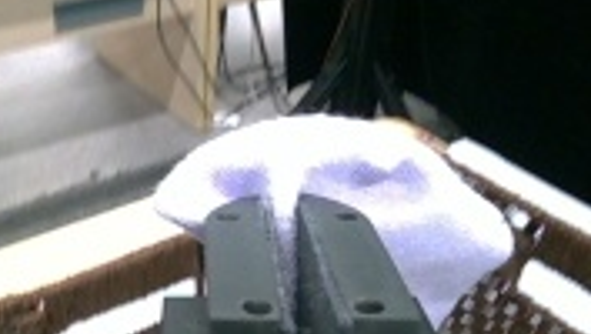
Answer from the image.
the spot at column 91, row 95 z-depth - 201 cm
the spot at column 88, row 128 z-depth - 186 cm
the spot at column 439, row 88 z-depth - 174 cm
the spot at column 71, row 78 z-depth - 208 cm
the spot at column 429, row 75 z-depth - 175 cm
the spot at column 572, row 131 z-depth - 150 cm
